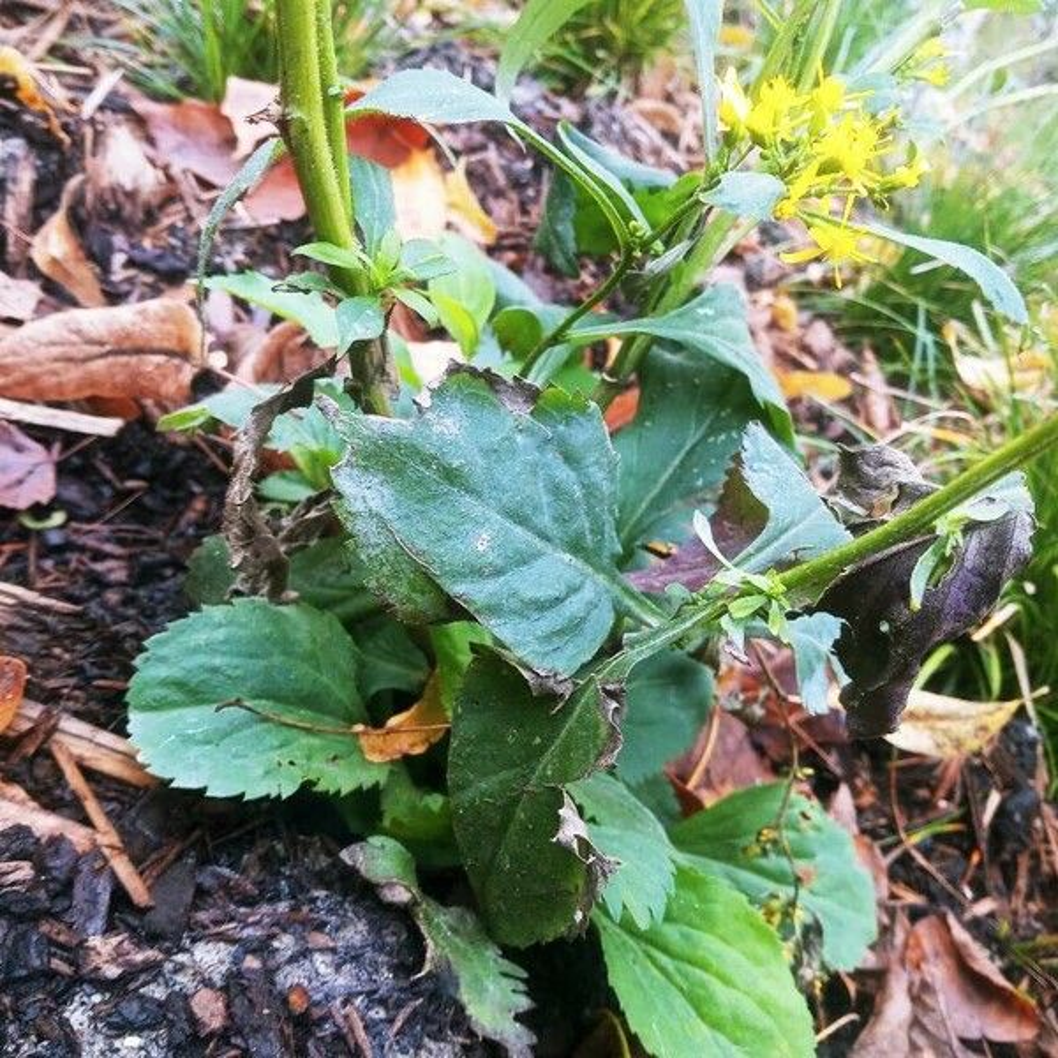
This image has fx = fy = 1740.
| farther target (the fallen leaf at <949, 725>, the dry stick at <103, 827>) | fallen leaf |
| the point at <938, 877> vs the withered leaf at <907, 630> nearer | withered leaf at <907, 630> |
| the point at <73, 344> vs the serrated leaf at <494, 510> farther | point at <73, 344> |
